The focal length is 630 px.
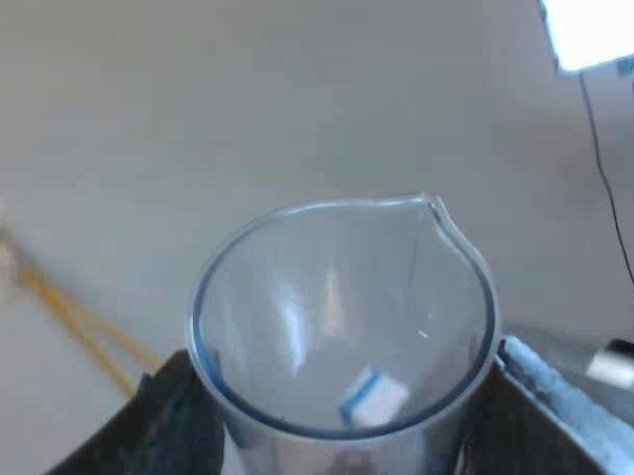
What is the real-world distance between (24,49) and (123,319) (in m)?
0.435

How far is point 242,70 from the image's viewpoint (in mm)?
834

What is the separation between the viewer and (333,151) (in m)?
0.816

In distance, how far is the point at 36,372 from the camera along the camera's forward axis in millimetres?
981

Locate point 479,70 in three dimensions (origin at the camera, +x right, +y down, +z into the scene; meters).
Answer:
(0.206, -0.212, 0.806)

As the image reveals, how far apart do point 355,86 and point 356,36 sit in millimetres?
57

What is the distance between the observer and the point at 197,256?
1.035 meters

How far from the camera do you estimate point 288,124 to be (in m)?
0.834

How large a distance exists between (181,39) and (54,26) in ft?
0.668

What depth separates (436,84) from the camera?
0.784m

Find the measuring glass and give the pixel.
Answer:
(343, 301)

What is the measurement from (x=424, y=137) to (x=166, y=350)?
1.907ft

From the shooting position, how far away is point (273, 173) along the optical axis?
2.912ft

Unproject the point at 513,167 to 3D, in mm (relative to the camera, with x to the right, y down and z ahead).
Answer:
(268, -96, 864)

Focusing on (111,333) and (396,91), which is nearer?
(396,91)

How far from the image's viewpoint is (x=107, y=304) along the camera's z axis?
40.47 inches

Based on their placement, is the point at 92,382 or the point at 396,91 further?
the point at 92,382
